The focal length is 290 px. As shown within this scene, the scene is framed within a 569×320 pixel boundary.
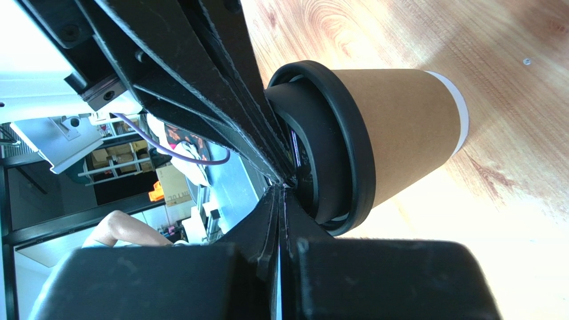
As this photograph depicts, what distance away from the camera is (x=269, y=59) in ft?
1.148

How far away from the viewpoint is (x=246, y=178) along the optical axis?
54.2cm

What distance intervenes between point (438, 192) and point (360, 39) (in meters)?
0.124

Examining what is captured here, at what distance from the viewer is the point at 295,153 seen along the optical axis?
129mm

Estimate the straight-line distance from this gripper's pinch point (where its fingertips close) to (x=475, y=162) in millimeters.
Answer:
114

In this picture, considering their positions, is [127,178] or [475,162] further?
[127,178]

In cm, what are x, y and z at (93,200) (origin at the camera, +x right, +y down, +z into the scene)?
(-277.9, 61.8, 420.9)

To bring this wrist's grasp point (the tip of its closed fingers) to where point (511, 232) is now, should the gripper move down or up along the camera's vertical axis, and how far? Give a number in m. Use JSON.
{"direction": "down", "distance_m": 0.023}

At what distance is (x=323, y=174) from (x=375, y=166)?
0.071ft

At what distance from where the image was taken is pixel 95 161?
429.3 centimetres

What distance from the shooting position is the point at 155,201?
4011 millimetres

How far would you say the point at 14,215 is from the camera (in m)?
3.716

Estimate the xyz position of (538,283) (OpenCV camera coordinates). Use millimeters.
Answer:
(136, 66, 150)

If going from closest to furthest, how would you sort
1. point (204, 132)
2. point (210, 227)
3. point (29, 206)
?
1. point (204, 132)
2. point (210, 227)
3. point (29, 206)

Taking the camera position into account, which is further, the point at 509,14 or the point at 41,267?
the point at 41,267

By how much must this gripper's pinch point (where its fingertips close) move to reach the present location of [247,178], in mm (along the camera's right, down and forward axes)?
(-62, 19, 387)

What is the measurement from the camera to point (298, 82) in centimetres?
13.6

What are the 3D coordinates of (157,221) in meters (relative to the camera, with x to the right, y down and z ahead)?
(-1.723, 0.866, 3.977)

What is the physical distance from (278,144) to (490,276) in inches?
6.17

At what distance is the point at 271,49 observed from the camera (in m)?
0.341

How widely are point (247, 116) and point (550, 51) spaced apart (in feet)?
0.436

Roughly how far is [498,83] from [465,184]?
2.37 inches

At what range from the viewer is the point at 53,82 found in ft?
1.144

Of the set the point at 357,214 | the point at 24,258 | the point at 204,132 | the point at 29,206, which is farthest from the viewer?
the point at 29,206

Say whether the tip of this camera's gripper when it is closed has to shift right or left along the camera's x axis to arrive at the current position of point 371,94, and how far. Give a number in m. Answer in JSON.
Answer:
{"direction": "right", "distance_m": 0.040}

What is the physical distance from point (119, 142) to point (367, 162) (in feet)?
15.317

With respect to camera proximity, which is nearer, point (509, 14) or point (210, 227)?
point (509, 14)
